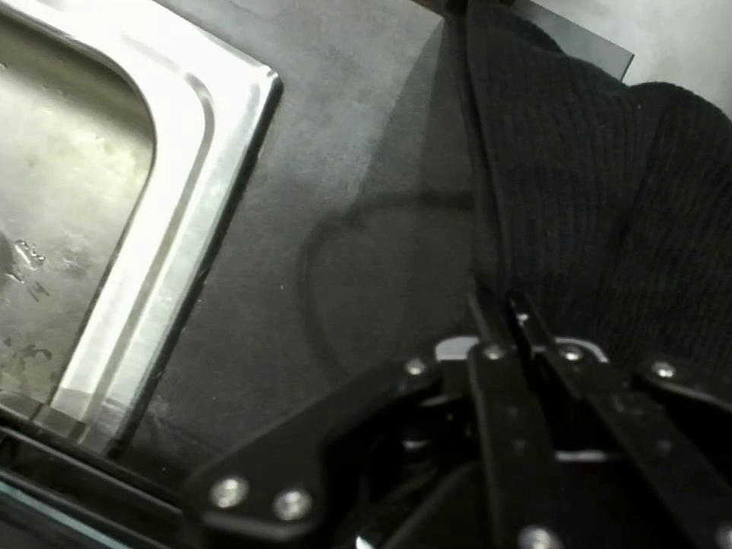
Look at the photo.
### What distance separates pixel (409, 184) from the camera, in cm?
29.2 centimeters.

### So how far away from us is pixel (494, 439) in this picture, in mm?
90 millimeters.

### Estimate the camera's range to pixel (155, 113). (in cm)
29.1 centimeters.

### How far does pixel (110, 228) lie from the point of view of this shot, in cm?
42.7 centimeters.

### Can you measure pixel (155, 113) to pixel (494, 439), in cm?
26.2 centimeters.

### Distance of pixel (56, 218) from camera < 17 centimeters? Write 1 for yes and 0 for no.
0

